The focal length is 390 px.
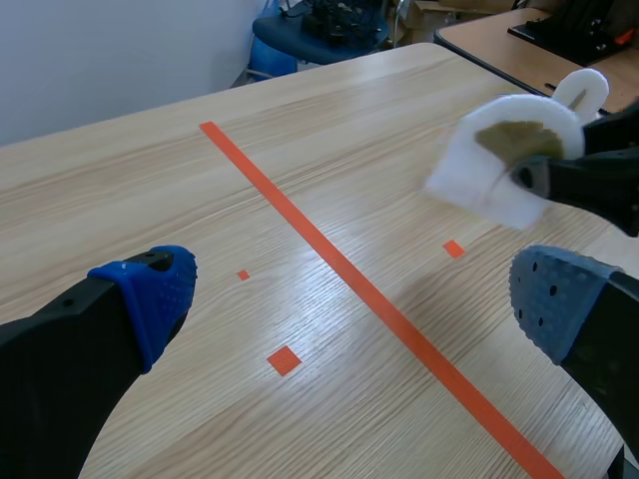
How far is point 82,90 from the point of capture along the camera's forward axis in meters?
1.015

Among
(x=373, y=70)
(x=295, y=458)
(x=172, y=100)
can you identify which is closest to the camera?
(x=295, y=458)

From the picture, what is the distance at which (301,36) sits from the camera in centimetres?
146.2

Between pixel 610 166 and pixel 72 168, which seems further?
pixel 72 168

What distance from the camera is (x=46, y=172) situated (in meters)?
0.412

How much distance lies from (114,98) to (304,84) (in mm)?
794

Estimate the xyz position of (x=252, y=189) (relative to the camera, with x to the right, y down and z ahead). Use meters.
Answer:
(-0.078, -0.065, 0.436)

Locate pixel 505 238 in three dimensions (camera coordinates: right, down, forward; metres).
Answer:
(0.204, -0.011, 0.436)

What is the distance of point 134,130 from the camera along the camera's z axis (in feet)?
1.565

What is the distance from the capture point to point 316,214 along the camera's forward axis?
0.422 metres

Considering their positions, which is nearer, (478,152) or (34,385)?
(34,385)

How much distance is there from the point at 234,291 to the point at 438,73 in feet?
1.836

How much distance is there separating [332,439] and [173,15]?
54.19 inches

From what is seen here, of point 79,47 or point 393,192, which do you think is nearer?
point 393,192

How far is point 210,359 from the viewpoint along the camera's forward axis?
304mm

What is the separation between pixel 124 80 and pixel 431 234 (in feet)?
3.611

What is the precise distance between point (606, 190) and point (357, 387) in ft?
0.699

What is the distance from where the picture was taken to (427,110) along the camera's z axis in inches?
23.51

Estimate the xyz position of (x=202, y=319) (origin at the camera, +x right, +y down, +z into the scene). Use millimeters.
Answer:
(-100, 60, 325)

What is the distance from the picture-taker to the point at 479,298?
375 millimetres

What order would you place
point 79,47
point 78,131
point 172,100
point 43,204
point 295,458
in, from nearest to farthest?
point 295,458, point 43,204, point 78,131, point 79,47, point 172,100

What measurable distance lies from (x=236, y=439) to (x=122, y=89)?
117.6cm

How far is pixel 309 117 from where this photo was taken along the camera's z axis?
1.787ft
